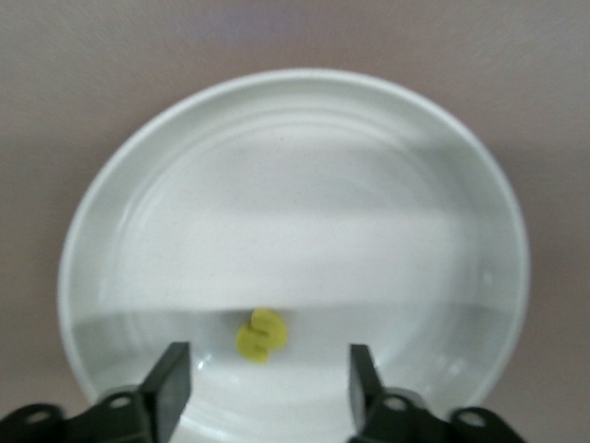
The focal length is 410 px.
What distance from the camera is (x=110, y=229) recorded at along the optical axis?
166 mm

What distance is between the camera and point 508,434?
9.9cm

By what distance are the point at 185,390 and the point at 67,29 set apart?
14.7 centimetres

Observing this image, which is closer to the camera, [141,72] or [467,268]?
[141,72]

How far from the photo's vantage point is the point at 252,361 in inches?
7.98

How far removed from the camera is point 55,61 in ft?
0.531

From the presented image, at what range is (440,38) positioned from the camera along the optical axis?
0.173m

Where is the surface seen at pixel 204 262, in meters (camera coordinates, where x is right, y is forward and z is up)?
(-0.041, 0.185, -0.019)

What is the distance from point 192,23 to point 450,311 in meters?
0.174

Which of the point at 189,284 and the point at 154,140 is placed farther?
the point at 189,284

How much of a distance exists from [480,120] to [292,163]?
0.292 feet

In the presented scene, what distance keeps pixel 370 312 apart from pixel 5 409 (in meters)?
0.187

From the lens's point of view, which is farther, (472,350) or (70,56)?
(472,350)

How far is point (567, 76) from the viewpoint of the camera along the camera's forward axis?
0.597 ft

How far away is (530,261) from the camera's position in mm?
207

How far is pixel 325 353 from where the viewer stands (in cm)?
20.5

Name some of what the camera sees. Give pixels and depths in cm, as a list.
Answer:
- beige plate [465, 182]: 17.5 cm

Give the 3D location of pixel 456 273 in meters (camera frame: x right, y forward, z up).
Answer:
(0.077, 0.195, -0.025)
